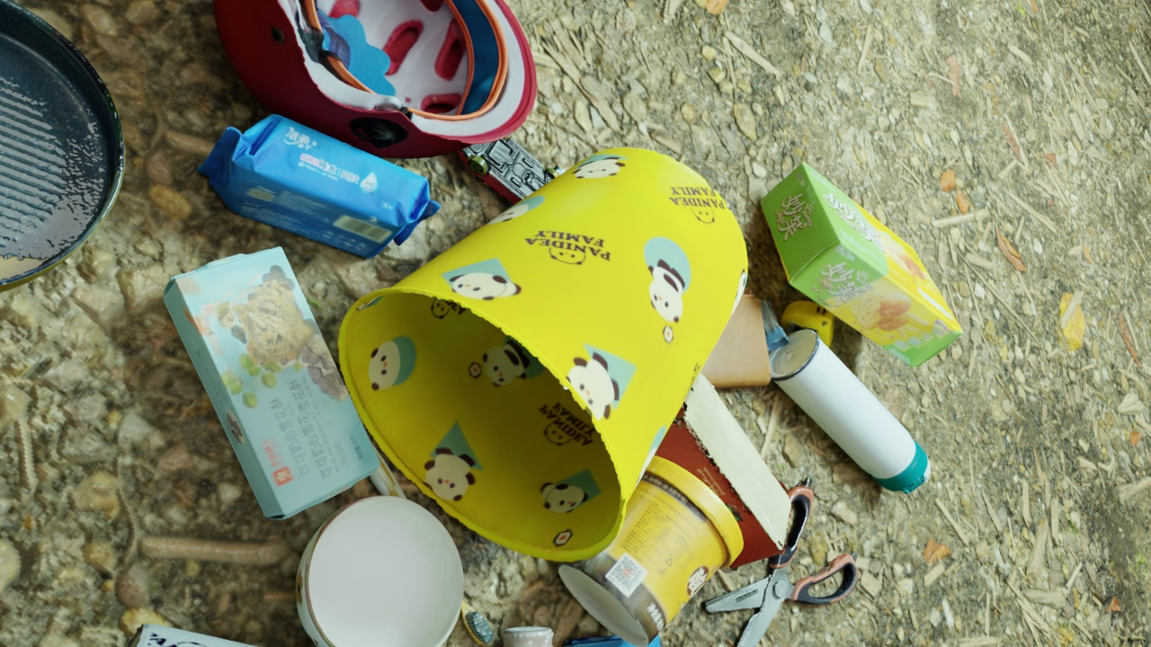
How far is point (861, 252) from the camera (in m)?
0.871
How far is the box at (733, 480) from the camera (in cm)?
74.5
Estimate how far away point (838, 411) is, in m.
0.862
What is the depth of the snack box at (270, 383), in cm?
56.7
